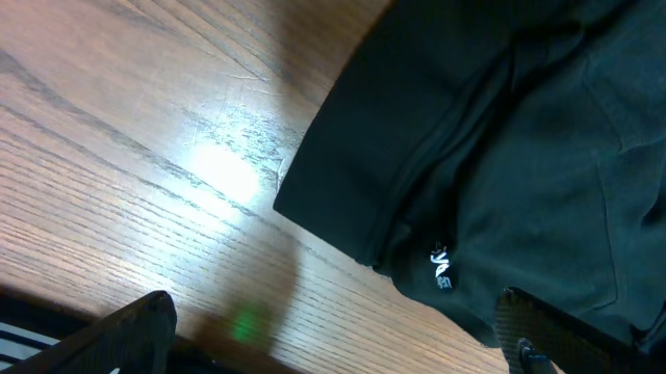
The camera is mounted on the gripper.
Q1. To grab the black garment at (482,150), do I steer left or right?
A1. Right

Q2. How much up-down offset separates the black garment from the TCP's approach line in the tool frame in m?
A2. 0.008 m up

